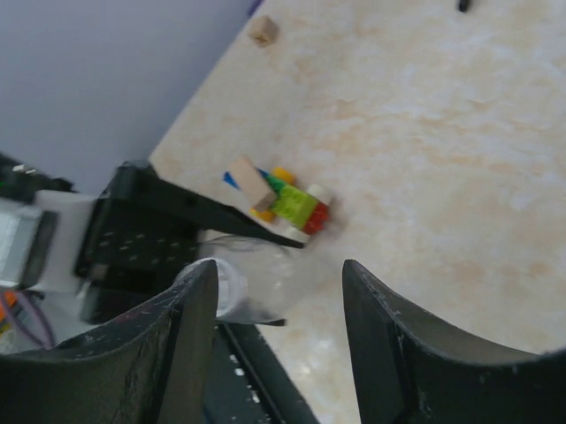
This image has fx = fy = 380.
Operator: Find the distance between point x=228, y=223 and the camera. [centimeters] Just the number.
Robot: 25.3
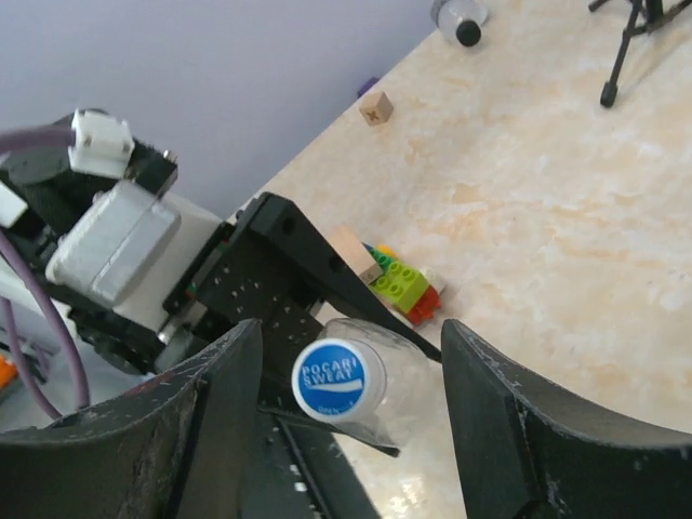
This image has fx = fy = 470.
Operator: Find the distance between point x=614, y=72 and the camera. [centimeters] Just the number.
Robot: 42.7
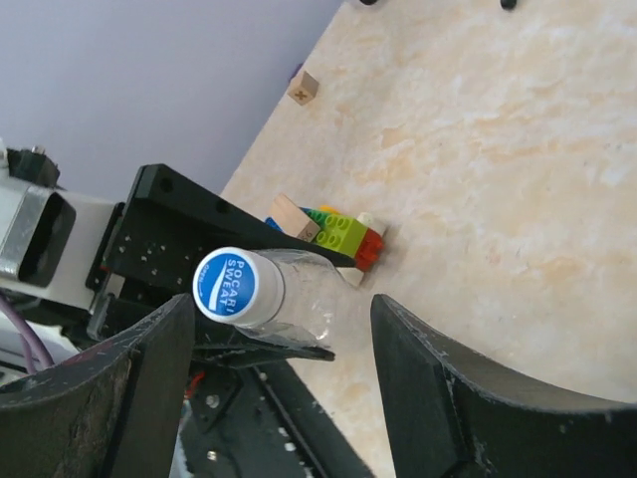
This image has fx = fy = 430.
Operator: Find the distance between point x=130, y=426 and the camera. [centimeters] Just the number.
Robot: 8.5
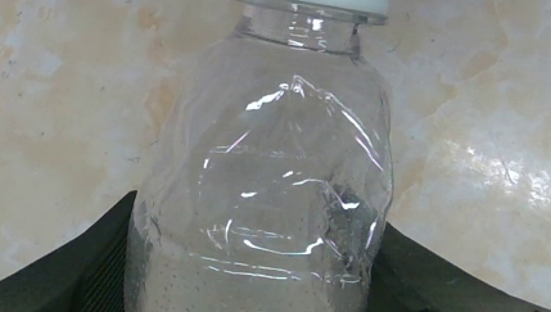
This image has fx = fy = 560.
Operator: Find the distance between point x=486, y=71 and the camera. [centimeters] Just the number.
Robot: 24.0
